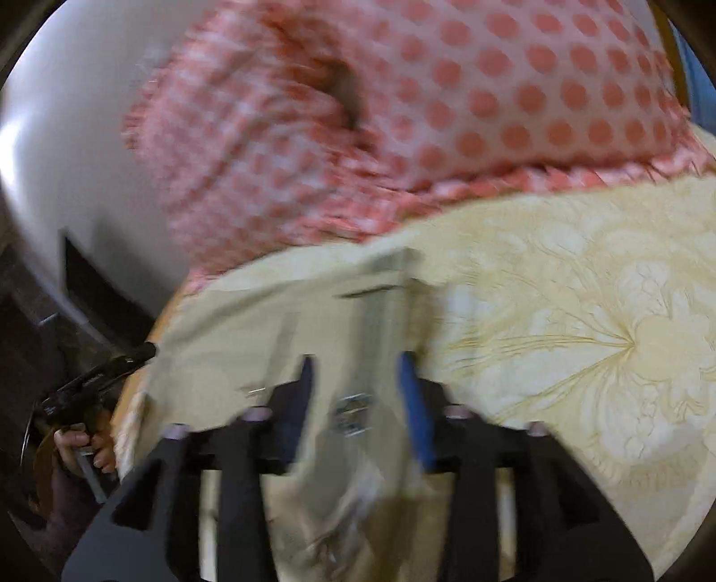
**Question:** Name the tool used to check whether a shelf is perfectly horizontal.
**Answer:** A spirit level

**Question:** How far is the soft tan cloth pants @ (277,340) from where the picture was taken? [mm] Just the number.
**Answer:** 218

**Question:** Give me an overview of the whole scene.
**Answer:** A bed with a pale yellow floral cover has pink, ruffled pillows with a dotted pattern at its far end. A tan cloth item lies on the bed in front of a pair of dark gripper fingers. At the left edge, a hand is holding a dark device.

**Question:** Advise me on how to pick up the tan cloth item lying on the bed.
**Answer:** Pinch a raised fold of the fabric firmly and lift it slowly so that it doesn't snag or drag the bedding.

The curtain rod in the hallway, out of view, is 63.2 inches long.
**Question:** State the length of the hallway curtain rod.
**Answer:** 63.2 inches

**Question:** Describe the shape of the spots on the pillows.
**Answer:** The spots are round.

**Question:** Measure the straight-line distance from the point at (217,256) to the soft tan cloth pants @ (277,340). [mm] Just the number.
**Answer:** 328

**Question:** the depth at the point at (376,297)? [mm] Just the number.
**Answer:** 185

